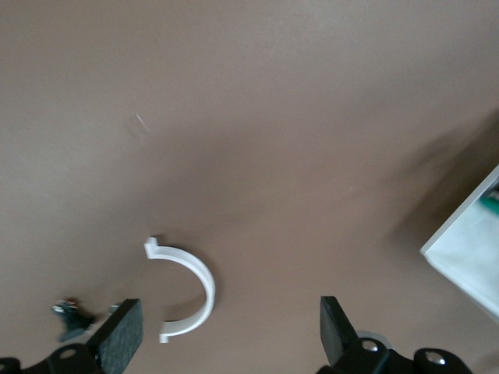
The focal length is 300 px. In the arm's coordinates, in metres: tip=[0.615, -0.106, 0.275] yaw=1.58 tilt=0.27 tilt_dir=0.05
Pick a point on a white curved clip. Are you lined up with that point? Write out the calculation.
White curved clip: at (177, 327)
Where the gripper would land: (241, 164)
Error right in the picture ≈ -0.120 m
Error up in the picture ≈ -0.281 m
Picture right, in the arm's axes = (cos(yaw), sin(yaw)) = (cos(1.58), sin(1.58)) = (-0.009, 1.000)
Picture up, in the arm's axes = (-sin(yaw), cos(yaw)) = (-1.000, -0.009)
Move = error right × picture right + error up × picture up = -0.120 × (-0.009, 1.000) + (-0.281) × (-1.000, -0.009) = (0.282, -0.117) m
Target = tip + move = (0.615, -0.106) + (0.282, -0.117) = (0.897, -0.223) m
Distance to move = √(0.282² + (-0.117)²) = 0.305 m
Lined up (within 0.02 m)? 0.305 ≥ 0.02, so no
